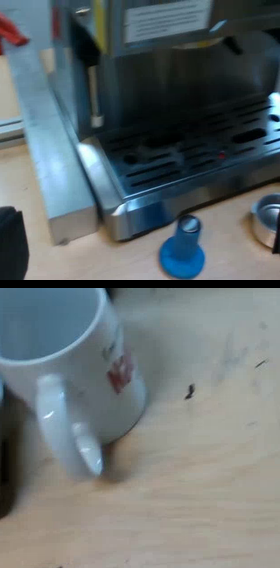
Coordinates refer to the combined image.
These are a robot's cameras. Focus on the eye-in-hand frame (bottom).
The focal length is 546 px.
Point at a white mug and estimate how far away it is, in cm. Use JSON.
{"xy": [56, 356], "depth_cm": 29.8}
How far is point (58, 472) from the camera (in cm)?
37.7
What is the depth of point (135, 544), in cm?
34.2
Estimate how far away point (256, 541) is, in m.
0.330
